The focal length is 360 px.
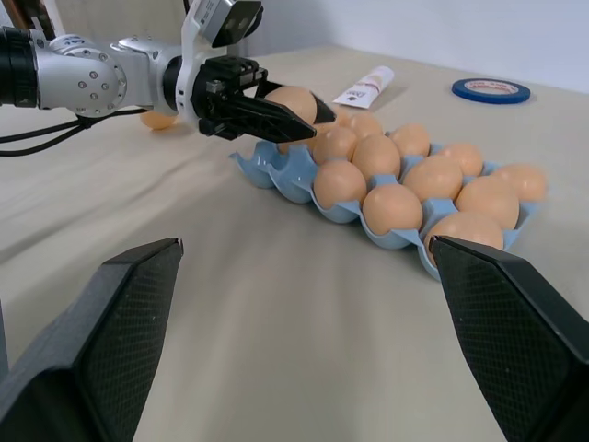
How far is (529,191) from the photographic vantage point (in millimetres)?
292

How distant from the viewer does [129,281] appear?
0.230 ft

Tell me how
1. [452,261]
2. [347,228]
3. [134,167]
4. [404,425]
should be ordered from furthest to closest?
1. [134,167]
2. [347,228]
3. [404,425]
4. [452,261]

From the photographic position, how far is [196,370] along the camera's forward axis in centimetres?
20.5

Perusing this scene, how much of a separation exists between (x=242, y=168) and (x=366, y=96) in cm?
30.4

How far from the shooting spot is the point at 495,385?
0.073 meters

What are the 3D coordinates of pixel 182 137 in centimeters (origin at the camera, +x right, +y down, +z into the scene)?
(-14.4, -11.0, 48.7)

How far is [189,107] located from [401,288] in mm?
221

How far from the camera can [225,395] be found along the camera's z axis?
0.191 meters

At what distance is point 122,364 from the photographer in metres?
0.066

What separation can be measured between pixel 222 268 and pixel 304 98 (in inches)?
6.34

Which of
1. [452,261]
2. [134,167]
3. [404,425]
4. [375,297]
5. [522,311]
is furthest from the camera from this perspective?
[134,167]

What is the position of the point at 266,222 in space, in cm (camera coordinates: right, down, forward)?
(-2.1, 0.2, 32.3)

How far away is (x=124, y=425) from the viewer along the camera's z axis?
0.067 metres

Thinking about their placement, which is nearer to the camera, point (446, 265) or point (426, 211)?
point (446, 265)

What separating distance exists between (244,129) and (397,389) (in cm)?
22.2

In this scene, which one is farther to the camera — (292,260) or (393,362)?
(292,260)

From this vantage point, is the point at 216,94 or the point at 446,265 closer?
the point at 446,265

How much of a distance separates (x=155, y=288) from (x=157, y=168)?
14.31 inches

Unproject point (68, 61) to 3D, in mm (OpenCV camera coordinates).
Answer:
(-169, -121, 274)

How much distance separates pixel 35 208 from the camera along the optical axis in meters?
0.354

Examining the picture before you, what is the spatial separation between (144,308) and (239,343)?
6.05 inches

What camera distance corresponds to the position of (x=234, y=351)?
8.45 inches
